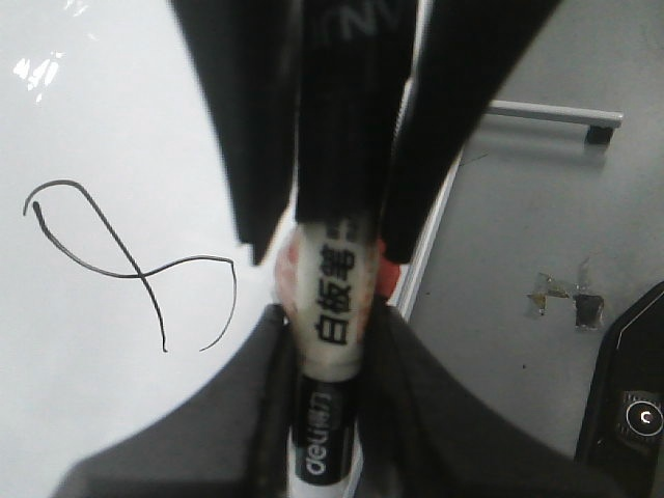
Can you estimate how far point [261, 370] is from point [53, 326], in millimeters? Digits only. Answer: 252
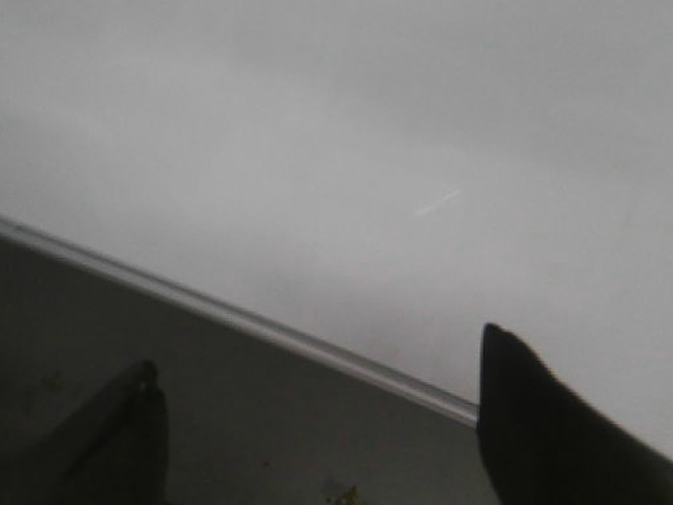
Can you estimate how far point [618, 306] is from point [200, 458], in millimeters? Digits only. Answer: 907
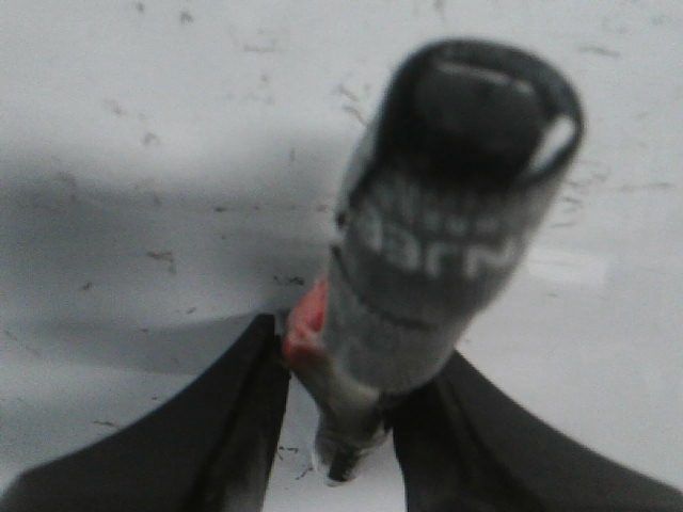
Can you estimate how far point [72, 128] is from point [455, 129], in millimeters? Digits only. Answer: 70
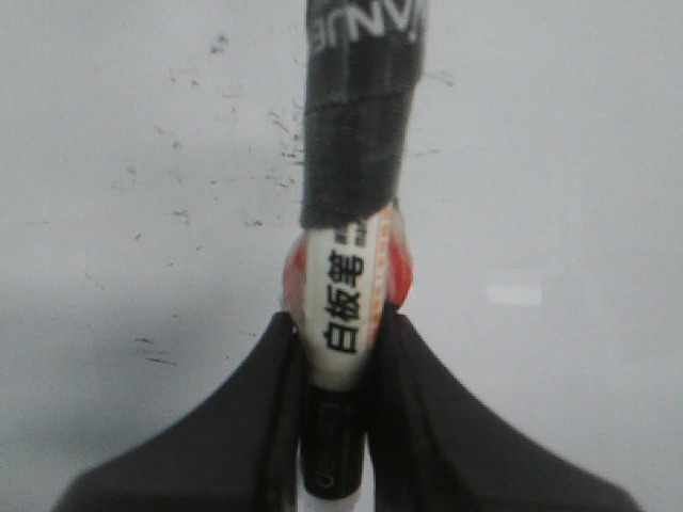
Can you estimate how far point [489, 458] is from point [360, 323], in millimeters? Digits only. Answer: 38
